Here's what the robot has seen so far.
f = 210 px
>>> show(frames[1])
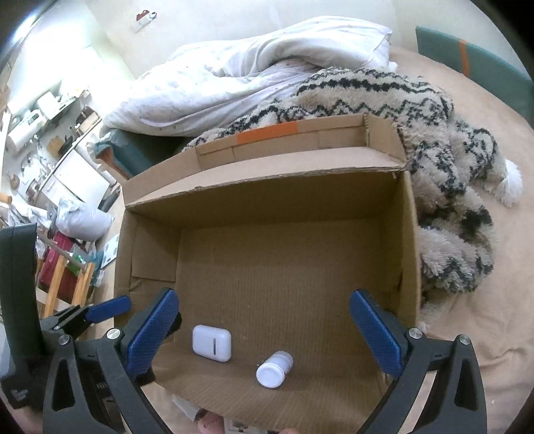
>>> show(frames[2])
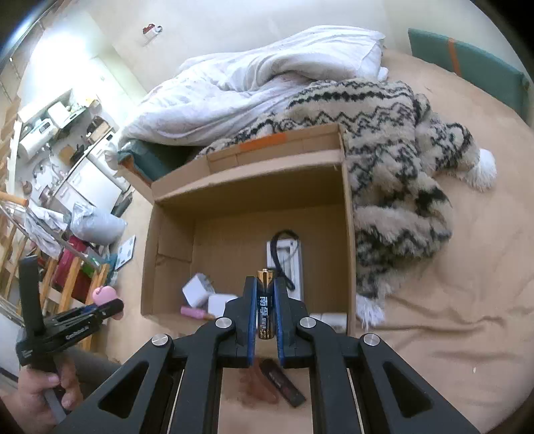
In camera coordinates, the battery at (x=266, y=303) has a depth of 11 cm.
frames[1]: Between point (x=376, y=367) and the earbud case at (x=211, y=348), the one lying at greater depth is the earbud case at (x=211, y=348).
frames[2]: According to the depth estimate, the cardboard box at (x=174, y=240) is 33 cm from the camera.
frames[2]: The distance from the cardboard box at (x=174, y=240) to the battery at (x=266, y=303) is 27 cm.
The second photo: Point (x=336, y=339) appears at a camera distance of 7 cm.
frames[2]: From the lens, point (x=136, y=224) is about 163 cm away.
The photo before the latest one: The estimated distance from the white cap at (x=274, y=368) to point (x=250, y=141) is 31 cm.
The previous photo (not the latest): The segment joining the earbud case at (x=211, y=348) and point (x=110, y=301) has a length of 13 cm.
